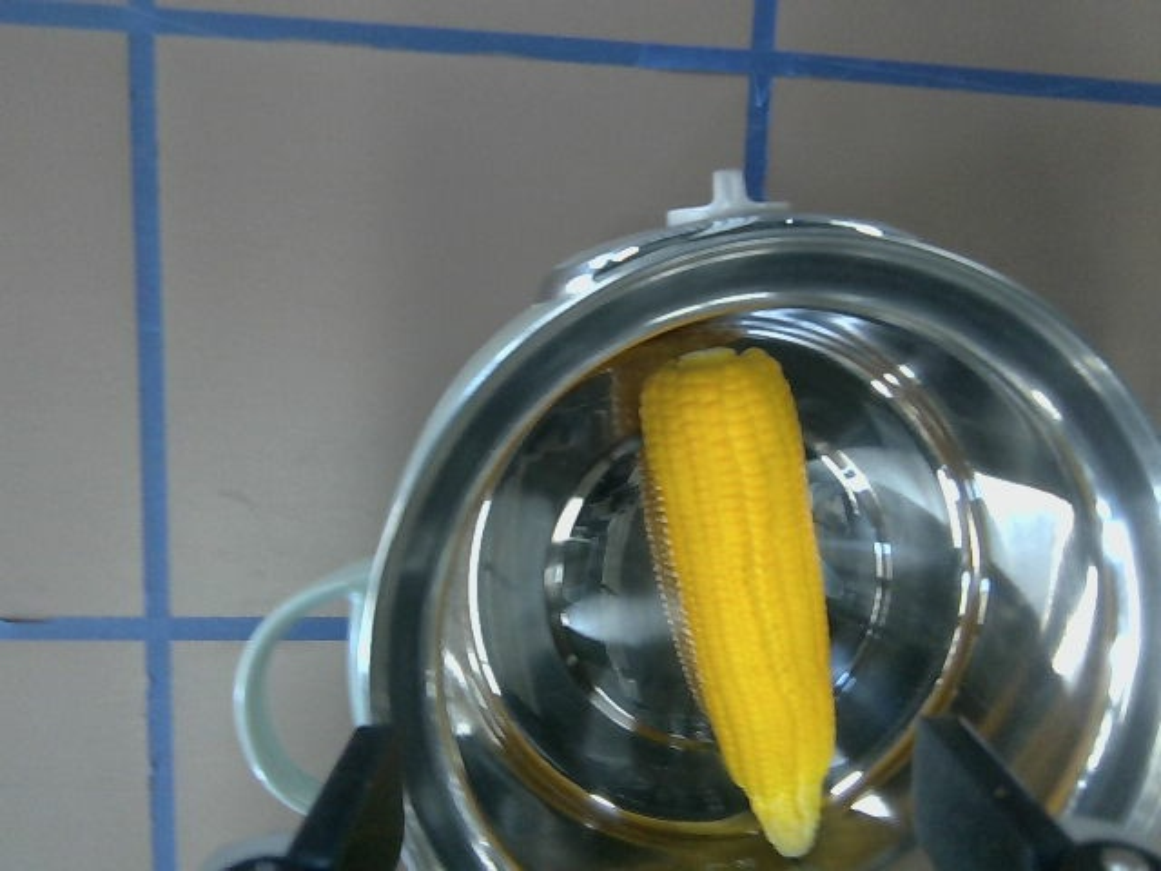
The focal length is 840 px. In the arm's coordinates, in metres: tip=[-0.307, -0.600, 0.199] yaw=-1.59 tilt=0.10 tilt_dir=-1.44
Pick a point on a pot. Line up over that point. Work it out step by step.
Pot: at (985, 461)
Going straight down, the gripper lands at: (579, 553)
Gap right in the image: about 0.130 m
Gap up in the image: about 0.038 m
Image right, in the arm's axes = (cos(yaw), sin(yaw)) = (cos(-1.59), sin(-1.59)) = (-0.019, -1.000)
Image up, in the arm's axes = (-sin(yaw), cos(yaw)) = (1.000, -0.019)
Move = gap right * image right + gap up * image up = 0.130 * (-0.019, -1.000) + 0.038 * (1.000, -0.019) = (0.036, -0.131) m
New position = tip + move = (-0.307, -0.600) + (0.036, -0.131) = (-0.271, -0.731) m
Distance to move = sqrt(0.036^2 + (-0.131)^2) = 0.136 m
Lined up before the move (within 0.02 m)? 0.136 >= 0.02, so no
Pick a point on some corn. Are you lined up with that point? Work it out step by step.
Corn: at (728, 498)
Going straight down, the gripper lands at: (579, 553)
Gap right in the image: about 0.041 m
Gap up in the image: about 0.030 m
Image right, in the arm's axes = (cos(yaw), sin(yaw)) = (cos(-1.59), sin(-1.59)) = (-0.019, -1.000)
Image up, in the arm's axes = (-sin(yaw), cos(yaw)) = (1.000, -0.019)
Move = gap right * image right + gap up * image up = 0.041 * (-0.019, -1.000) + 0.030 * (1.000, -0.019) = (0.029, -0.042) m
New position = tip + move = (-0.307, -0.600) + (0.029, -0.042) = (-0.278, -0.642) m
Distance to move = sqrt(0.029^2 + (-0.042)^2) = 0.051 m
Lined up (within 0.02 m)? 0.051 >= 0.02, so no
